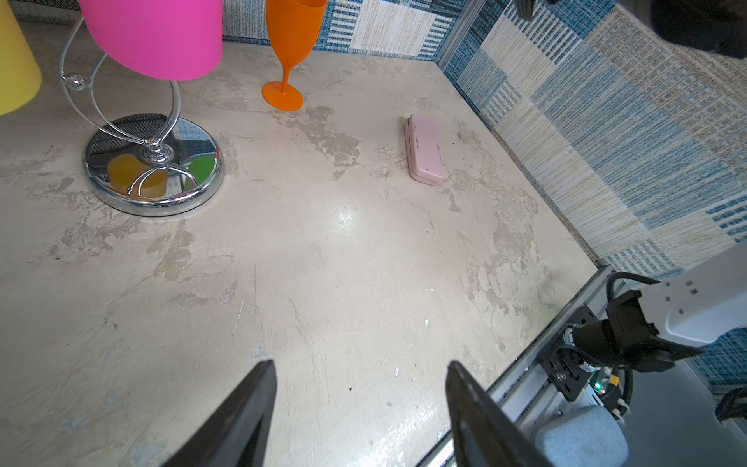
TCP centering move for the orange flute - Left by 8.9 centimetres / up by 16.5 centimetres
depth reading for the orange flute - 35.2 centimetres
